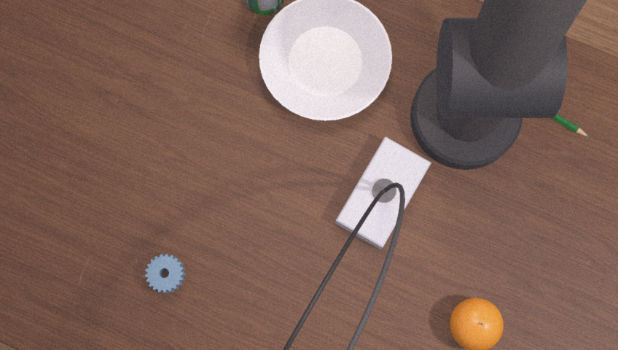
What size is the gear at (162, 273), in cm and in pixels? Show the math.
True size ~ 4.6 cm
Opposite edges: (145, 276), (183, 271)
Apparent size = sqrt((183 - 145)**2 + (276 - 271)**2) = 38 px
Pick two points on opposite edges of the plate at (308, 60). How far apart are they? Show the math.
True size ~ 17.1 cm
Opposite edges: (259, 60), (391, 60)
Apparent size = 391 - 259 = 132 px
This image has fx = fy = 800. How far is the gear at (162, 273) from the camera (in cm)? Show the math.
Distance = focal length * true size / apparent size = 800 * 4.6 / 38 = 96.8 cm
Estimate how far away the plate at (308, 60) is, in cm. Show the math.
Distance = focal length * true size / apparent size = 800 * 17.1 / 132 = 103.6 cm
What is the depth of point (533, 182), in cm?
103.1
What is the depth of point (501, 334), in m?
0.951
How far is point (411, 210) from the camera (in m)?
1.024
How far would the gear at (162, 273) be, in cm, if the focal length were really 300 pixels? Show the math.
Distance = focal length * true size / apparent size = 300 * 4.6 / 38 = 36.3 cm
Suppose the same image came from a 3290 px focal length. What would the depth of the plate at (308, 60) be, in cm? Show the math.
Distance = focal length * true size / apparent size = 3290 * 17.1 / 132 = 426.2 cm
